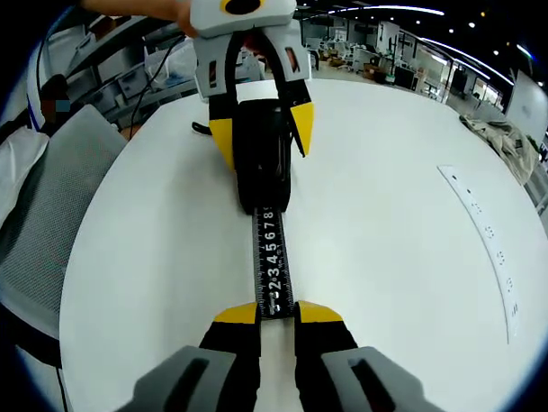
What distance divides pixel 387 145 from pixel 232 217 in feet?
0.80

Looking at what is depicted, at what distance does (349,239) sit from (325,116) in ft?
0.78

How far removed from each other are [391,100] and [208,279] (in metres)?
0.58

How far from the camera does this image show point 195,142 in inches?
10.67

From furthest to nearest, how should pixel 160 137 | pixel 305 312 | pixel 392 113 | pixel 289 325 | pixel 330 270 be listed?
1. pixel 392 113
2. pixel 160 137
3. pixel 330 270
4. pixel 289 325
5. pixel 305 312

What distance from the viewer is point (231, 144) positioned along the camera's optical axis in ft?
0.50

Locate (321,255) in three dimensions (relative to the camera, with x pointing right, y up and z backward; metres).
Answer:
(0.038, -0.040, -0.147)

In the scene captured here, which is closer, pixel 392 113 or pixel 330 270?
pixel 330 270

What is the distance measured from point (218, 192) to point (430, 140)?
39.3 centimetres

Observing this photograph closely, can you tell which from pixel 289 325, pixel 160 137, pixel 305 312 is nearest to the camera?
pixel 305 312

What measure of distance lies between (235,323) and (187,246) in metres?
0.10

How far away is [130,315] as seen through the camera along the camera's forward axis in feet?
0.37

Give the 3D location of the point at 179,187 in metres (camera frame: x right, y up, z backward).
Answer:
(-0.113, 0.022, -0.207)

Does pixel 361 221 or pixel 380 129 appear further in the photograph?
pixel 380 129

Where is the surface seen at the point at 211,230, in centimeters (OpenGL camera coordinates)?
(-5.7, -2.2, -16.8)

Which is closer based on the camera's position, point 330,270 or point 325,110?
point 330,270

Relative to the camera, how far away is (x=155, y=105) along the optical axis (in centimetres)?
142.1

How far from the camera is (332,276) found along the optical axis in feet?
0.44

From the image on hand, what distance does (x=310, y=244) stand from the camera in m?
0.15

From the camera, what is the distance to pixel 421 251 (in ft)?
0.45

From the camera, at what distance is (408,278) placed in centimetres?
12.5

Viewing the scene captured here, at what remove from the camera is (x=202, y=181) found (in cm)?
21.0

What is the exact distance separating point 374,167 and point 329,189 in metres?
0.08
